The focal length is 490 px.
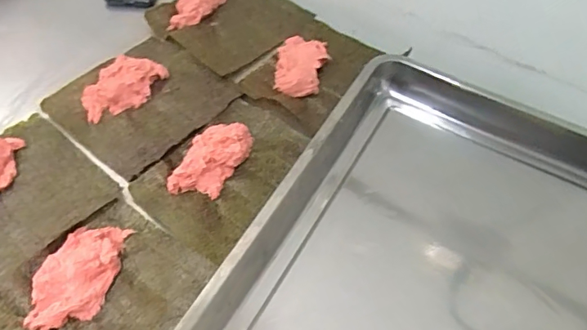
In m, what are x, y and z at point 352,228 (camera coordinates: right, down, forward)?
(0.066, 0.070, 0.547)

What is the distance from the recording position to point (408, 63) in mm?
621

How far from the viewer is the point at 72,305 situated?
0.462 metres

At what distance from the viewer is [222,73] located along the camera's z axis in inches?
26.39

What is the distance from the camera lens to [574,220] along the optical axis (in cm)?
75.8

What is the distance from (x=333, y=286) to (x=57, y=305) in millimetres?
267

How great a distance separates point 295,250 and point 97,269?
0.197m

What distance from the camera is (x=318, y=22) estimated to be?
0.743m

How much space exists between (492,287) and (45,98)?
0.815 m

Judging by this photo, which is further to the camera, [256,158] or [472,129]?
[472,129]

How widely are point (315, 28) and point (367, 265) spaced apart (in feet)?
1.242

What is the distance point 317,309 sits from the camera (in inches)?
19.88

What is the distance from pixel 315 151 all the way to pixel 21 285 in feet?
1.065

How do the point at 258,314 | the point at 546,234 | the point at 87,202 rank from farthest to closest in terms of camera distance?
the point at 546,234, the point at 87,202, the point at 258,314

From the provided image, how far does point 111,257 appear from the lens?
1.584 feet

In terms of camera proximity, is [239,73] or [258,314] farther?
[239,73]

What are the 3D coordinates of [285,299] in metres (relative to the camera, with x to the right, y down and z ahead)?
(-0.008, 0.137, 0.502)

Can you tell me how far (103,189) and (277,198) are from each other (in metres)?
0.207

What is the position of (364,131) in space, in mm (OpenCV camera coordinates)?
(90, -43, 626)

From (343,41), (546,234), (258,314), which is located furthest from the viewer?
(546,234)

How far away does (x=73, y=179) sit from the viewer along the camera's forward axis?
563mm

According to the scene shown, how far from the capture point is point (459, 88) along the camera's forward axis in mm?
628

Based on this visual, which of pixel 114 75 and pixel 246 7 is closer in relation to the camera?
pixel 114 75
